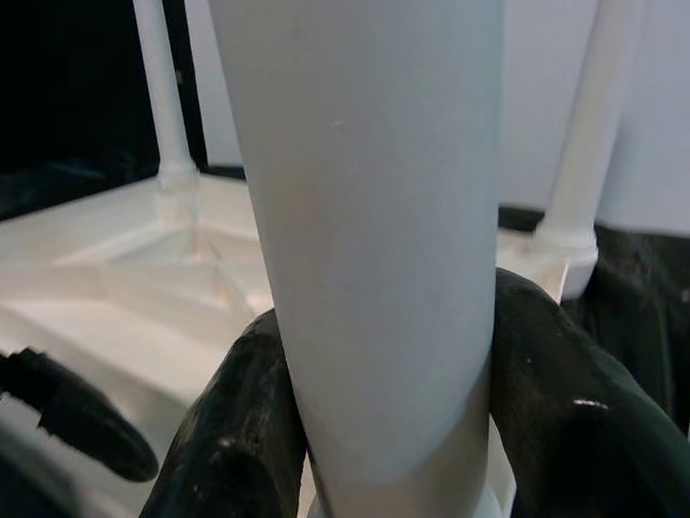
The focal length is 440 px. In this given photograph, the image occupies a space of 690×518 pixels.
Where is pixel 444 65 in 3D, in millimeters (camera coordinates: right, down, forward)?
(12, -23, 53)

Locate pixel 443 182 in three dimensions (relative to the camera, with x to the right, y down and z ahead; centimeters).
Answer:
(1.3, -0.9, 5.6)

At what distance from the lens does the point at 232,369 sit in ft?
0.222

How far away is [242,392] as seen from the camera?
0.063 metres

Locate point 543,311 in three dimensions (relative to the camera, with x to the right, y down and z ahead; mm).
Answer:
(31, 9, 67)

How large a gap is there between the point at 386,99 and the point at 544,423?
0.155 ft

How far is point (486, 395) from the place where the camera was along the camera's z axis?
71mm

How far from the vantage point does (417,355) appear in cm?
6.1

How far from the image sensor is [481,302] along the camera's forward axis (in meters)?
0.064

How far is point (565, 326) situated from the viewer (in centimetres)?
6.4

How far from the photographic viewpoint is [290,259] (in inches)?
2.37

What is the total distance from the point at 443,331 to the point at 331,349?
0.052 ft

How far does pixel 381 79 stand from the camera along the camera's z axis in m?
0.053

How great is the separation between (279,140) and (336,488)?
0.057 m

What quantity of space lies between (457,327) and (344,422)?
23 millimetres

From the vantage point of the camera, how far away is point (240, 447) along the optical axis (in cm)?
5.7

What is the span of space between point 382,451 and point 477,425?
0.055ft
